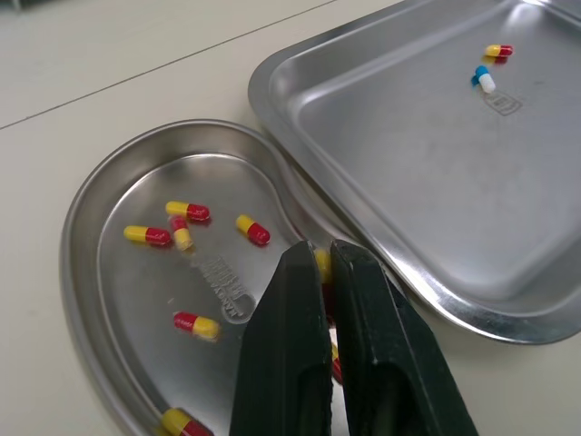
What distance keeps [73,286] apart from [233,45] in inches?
7.95

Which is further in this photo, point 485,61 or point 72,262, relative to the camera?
point 485,61

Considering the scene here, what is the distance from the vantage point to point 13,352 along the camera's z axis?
0.141 m

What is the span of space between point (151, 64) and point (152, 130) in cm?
9.8

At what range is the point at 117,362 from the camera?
13.8cm

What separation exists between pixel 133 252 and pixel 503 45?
0.287 m

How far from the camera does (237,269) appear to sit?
167 mm

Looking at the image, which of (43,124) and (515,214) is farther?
(43,124)

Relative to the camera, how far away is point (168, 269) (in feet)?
0.541

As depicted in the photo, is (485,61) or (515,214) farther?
(485,61)

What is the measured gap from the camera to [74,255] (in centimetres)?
15.7

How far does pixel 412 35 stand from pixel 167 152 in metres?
0.202

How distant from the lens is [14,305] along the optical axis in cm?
15.3

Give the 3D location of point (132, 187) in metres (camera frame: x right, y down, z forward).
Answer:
(-0.086, -0.016, 0.190)

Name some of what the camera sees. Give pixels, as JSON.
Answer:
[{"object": "red-yellow capsule", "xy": [321, 264]}]

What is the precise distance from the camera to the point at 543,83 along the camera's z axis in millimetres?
249

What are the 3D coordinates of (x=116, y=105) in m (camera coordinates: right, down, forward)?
(-0.114, -0.073, 0.228)

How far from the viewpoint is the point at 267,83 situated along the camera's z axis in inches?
8.18
